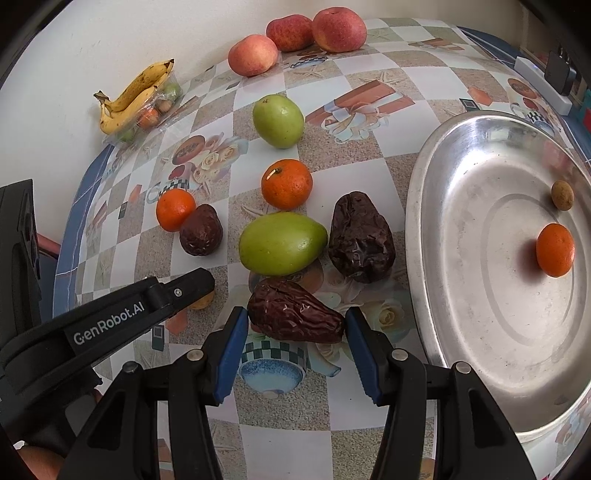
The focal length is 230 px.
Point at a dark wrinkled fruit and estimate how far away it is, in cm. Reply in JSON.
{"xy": [362, 252], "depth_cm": 11.0}
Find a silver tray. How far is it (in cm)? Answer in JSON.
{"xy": [483, 285], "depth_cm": 10.6}
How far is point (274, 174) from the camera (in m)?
0.143
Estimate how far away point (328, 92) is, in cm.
18.5
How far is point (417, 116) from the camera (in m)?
0.151
